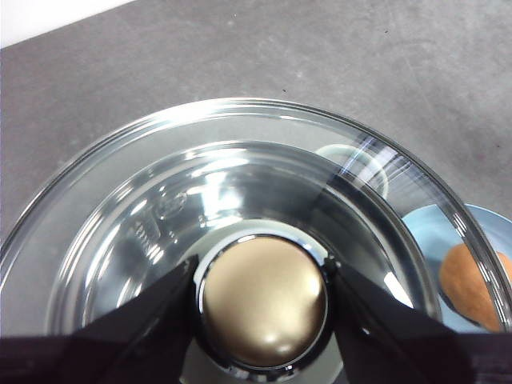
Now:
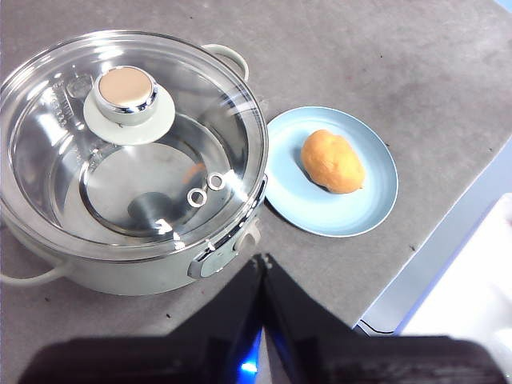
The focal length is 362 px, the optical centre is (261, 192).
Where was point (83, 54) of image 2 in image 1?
[179, 169]
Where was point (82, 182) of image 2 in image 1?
hidden
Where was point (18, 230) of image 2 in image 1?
out of view
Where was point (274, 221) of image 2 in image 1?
hidden
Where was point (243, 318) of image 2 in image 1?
on the gripper
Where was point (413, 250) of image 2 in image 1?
out of view
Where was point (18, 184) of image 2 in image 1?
hidden
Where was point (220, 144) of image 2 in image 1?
hidden
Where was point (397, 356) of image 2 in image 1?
on the gripper
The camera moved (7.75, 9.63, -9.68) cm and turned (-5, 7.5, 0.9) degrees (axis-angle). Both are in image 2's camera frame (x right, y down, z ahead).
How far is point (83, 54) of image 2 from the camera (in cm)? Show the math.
Match in image 1: (179, 169)
Lens distortion: small
With the camera's turn undone = (179, 169) rotated by (5, -7.5, -0.9) degrees = (126, 137)
Shift in y = 137 - 54 = 83 px
Pixels from centre = 137 - 192 = -55 px
Depth = (focal length × move down - pixels from centre × move ahead) / shift = (362 × 9.63 - (-55) × (-9.68)) / 83 = (3486.06 - 532.4) / 83 = 2953.66 / 83 = 35.6 cm
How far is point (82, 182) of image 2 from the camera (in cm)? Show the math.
Match in image 1: hidden, so can't triangulate
Depth ≈ 39.6 cm
